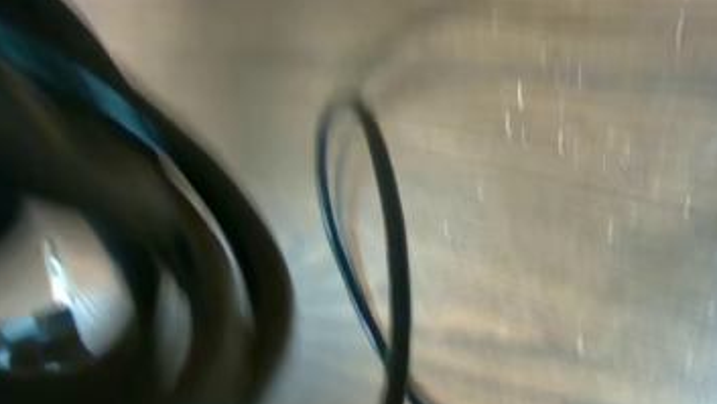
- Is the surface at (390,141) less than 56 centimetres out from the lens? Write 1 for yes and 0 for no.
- 1
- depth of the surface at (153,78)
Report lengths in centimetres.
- 43 centimetres
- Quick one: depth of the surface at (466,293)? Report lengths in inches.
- 9 inches
